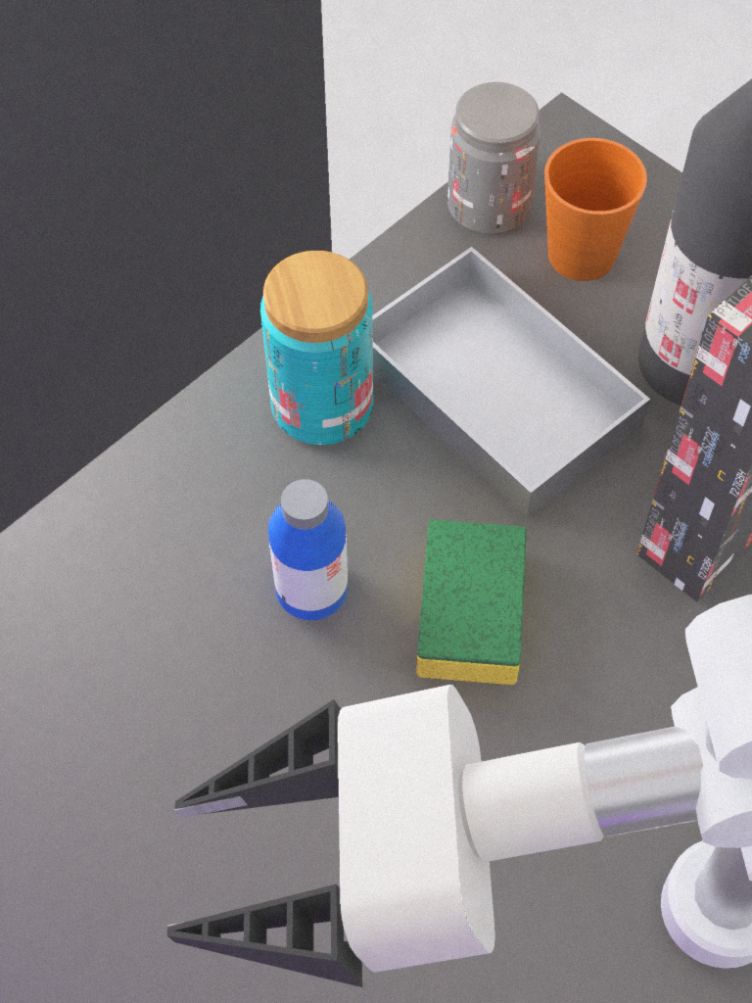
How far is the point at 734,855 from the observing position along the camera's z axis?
2.732ft

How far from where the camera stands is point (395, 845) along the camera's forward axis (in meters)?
0.688

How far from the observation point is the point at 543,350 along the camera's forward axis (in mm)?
1180

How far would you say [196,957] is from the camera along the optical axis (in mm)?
945

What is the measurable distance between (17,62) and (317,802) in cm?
68.3

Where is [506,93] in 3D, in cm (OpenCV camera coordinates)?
(10.2, -31.7, 117.6)

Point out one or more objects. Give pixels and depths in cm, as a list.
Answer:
- jar (318, 347): 103.2 cm
- cup (594, 188): 120.7 cm

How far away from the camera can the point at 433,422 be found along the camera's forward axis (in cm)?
113.8

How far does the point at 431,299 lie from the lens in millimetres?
1198

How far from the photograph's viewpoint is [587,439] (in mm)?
1138

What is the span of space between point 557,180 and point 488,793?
2.074 feet

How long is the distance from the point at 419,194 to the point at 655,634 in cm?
126.7

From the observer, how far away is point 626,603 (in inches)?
42.14

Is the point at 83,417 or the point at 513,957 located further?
the point at 83,417

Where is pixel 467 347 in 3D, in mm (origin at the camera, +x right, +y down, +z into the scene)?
(71, -120, 1182)

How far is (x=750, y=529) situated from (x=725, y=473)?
0.396 feet

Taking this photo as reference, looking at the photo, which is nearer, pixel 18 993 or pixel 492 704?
pixel 18 993

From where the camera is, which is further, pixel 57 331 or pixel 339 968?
pixel 57 331
